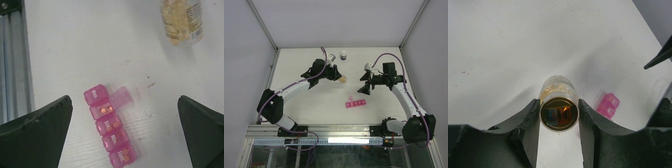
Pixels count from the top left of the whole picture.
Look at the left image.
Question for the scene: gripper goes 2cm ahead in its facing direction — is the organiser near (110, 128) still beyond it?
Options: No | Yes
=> Yes
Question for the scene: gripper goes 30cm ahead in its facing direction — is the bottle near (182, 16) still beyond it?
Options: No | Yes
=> No
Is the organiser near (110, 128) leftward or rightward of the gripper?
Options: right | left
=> left
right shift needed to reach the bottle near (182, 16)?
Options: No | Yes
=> Yes
